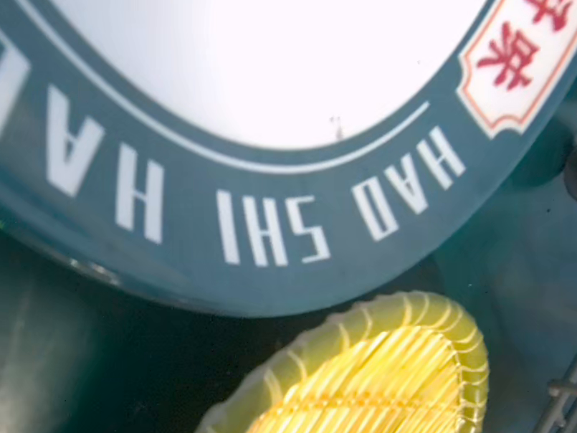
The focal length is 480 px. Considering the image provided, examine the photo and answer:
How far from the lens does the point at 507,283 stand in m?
0.224

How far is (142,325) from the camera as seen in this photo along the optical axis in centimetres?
9.3

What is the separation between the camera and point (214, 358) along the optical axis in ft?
0.362

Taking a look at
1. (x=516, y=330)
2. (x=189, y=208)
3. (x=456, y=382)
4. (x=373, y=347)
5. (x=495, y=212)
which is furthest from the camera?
(x=516, y=330)

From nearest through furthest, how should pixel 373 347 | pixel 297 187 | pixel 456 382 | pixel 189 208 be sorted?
1. pixel 189 208
2. pixel 297 187
3. pixel 373 347
4. pixel 456 382

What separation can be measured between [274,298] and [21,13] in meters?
0.055

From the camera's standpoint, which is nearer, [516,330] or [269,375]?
[269,375]

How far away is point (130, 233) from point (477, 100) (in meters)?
0.099

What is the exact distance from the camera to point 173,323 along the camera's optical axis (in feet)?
0.324

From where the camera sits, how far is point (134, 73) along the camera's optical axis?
75 mm

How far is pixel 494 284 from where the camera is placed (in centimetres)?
21.5

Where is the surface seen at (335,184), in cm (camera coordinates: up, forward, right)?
(0.5, 10.7, 0.9)

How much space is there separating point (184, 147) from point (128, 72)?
0.045 feet

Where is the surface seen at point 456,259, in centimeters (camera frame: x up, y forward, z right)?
(-1.6, 18.6, 5.7)

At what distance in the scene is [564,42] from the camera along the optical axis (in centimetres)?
14.4

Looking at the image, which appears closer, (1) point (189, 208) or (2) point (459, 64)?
(1) point (189, 208)

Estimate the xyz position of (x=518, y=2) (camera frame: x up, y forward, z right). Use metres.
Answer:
(0.045, 0.139, 0.052)

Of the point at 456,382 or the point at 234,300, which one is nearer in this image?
the point at 234,300

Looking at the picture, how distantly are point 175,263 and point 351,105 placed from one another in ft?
0.190

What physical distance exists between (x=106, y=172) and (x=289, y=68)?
47 millimetres

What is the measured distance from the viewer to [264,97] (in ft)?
0.315

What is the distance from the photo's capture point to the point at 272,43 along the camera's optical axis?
9.5 centimetres

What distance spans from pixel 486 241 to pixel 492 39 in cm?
8.1
